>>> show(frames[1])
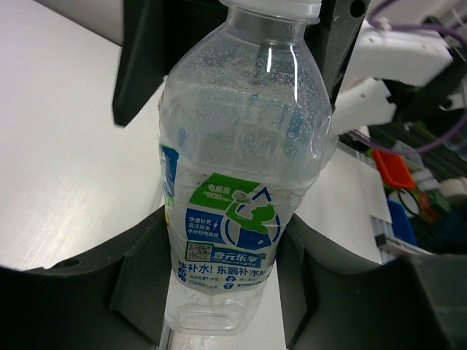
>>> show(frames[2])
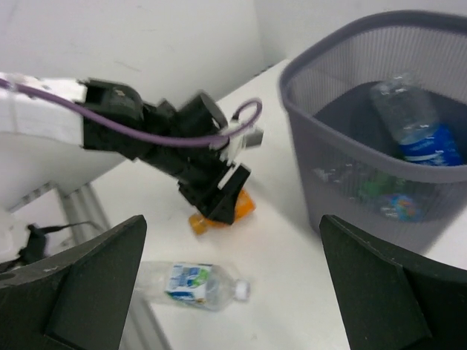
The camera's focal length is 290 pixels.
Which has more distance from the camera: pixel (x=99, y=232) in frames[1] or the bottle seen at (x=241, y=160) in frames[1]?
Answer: pixel (x=99, y=232) in frames[1]
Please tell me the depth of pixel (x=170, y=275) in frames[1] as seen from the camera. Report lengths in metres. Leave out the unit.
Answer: 0.134
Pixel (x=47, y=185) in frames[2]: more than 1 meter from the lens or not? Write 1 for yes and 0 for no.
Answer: 0
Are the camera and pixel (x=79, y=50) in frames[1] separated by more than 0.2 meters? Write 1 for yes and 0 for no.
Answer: 1
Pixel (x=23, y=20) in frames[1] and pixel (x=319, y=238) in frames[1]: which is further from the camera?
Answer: pixel (x=23, y=20) in frames[1]
